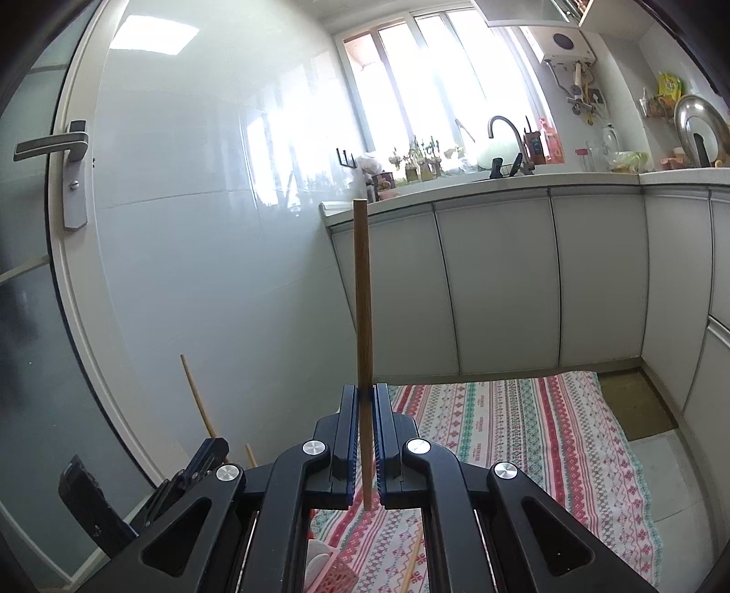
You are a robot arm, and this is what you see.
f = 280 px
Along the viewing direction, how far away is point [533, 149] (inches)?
41.5in
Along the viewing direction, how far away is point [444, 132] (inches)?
51.1in
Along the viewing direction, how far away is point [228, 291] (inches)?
24.1in
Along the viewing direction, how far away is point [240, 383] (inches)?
24.4in
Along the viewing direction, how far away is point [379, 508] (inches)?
14.3in
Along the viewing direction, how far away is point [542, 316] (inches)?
33.8in
